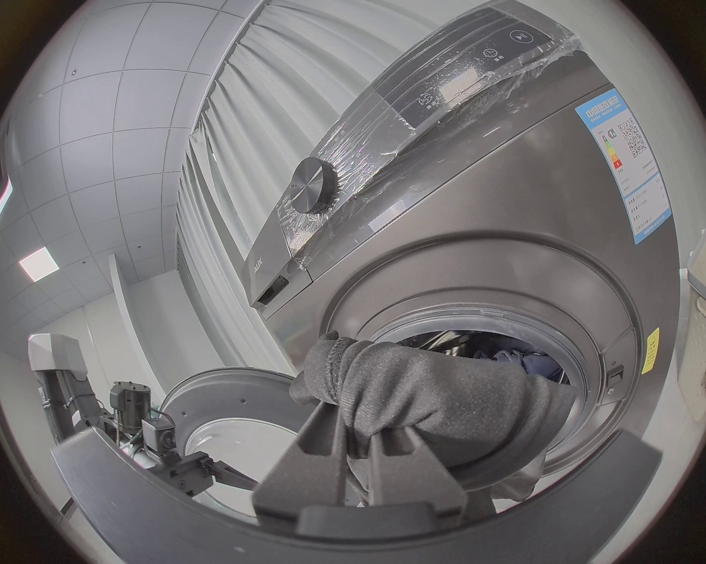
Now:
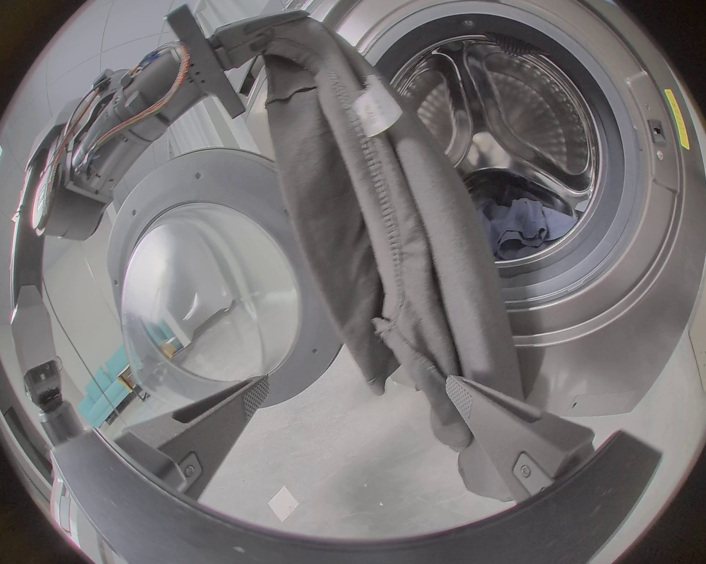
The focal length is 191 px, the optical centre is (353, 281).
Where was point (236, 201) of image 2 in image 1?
[280, 421]
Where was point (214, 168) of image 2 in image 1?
[257, 397]
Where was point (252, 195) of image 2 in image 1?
[292, 418]
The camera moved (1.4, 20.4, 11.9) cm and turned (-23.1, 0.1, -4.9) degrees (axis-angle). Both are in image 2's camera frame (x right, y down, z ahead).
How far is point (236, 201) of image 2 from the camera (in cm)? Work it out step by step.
Match in image 1: (280, 421)
Lens distortion: too large to triangulate
Depth by eye ≈ 21.2 cm
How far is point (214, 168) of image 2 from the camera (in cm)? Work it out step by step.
Match in image 1: (257, 397)
Lens distortion: too large to triangulate
Depth by eye ≈ 19.2 cm
